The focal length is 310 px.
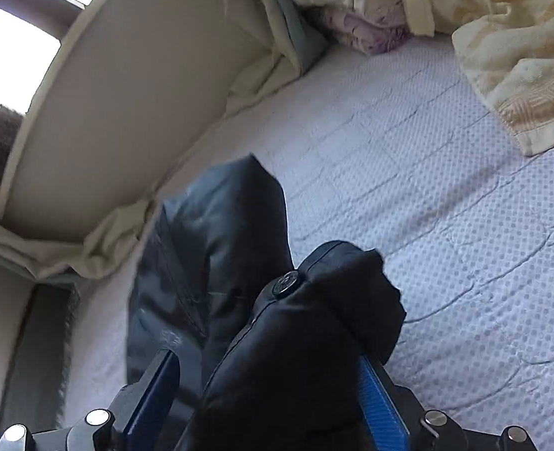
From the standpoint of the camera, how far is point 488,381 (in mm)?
145

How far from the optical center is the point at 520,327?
14.8 cm

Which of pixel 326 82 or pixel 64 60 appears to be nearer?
pixel 326 82

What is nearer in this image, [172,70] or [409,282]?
[409,282]

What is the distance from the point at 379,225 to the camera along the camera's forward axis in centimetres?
27.9

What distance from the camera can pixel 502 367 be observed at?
144mm

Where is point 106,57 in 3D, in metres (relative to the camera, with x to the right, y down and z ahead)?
(-0.458, -0.494, 0.677)

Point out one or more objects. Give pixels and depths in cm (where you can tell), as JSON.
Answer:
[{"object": "padded headboard", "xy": [127, 100], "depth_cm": 78.0}, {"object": "jacket", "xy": [293, 336]}, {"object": "pale quilted mattress", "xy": [492, 235], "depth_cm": 19.5}]

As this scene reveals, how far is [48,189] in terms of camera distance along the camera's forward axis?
86.1 centimetres

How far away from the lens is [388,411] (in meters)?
0.073

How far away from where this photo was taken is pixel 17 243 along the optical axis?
83.2 centimetres

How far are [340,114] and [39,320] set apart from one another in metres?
1.311

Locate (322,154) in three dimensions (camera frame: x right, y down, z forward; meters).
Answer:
(0.060, -0.095, 0.400)

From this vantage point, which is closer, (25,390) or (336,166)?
(336,166)

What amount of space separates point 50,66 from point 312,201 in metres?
0.857

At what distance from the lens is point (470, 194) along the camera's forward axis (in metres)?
0.227

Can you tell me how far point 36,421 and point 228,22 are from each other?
1430 millimetres

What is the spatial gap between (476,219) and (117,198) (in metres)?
1.038
